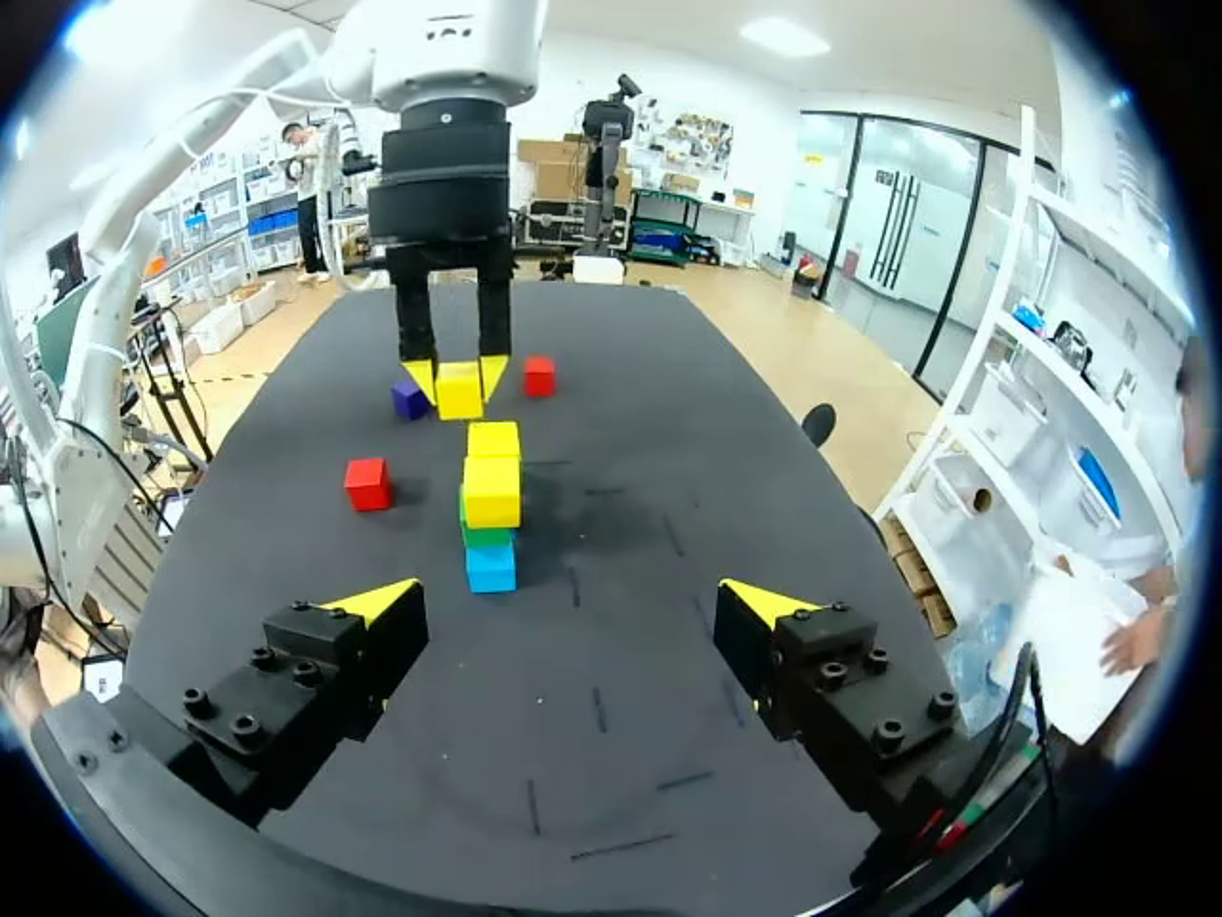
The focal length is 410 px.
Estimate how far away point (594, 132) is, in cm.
196.2
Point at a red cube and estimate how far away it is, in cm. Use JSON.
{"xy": [367, 482], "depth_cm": 27.5}
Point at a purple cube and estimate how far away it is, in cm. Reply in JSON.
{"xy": [409, 400], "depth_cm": 36.8}
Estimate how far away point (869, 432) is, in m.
1.814
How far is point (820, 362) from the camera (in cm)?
240.0
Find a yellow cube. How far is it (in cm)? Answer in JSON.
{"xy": [489, 476], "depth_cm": 21.6}
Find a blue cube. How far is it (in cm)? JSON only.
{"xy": [489, 564], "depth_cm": 24.0}
